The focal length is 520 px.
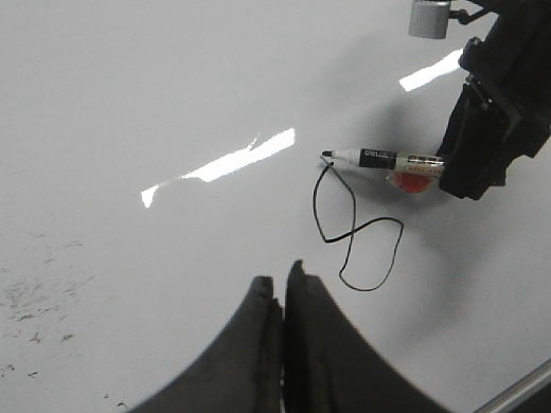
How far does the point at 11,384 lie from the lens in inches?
13.93

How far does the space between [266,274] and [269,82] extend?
6.07 inches

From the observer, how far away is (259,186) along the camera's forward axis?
1.346 feet

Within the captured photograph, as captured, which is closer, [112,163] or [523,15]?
[523,15]

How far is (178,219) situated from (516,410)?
1.118 feet

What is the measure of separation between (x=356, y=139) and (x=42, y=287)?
264 mm

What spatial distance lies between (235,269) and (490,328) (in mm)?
236

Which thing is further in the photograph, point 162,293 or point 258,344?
point 162,293

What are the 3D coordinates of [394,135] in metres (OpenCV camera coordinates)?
(0.103, -0.062, 0.446)

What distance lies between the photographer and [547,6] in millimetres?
302

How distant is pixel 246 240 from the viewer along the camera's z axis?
405mm

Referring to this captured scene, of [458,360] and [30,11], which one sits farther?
[458,360]

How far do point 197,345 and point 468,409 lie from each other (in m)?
0.24

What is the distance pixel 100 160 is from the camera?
377 mm

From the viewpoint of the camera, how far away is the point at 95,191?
375mm

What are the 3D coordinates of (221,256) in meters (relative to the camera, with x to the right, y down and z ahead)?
(-0.041, 0.038, 0.399)

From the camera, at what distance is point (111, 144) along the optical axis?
380 mm

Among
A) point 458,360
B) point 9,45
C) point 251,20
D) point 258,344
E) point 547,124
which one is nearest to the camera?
point 258,344

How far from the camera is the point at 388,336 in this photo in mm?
434

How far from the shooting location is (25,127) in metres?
0.36

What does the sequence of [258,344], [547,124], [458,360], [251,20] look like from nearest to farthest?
[258,344] < [547,124] < [251,20] < [458,360]

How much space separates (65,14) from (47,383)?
0.26 meters

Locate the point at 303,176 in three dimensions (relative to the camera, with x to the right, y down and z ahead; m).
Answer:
(0.023, -0.025, 0.422)
